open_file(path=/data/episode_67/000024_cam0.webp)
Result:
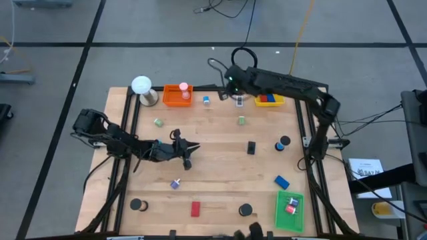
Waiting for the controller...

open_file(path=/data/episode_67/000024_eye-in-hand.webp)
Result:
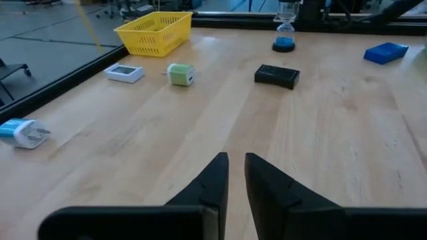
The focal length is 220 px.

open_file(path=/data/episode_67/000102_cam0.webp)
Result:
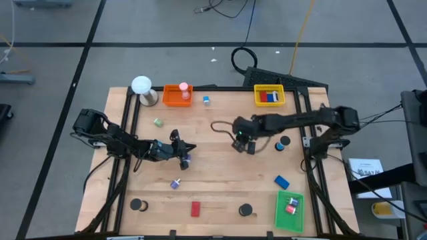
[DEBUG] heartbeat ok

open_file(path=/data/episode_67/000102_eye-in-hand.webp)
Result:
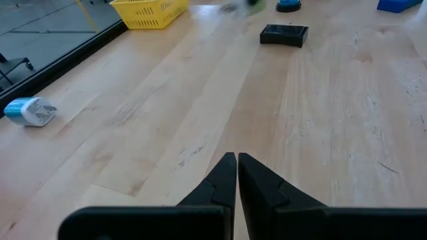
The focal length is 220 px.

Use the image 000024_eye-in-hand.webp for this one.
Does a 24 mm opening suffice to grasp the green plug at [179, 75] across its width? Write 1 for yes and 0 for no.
0
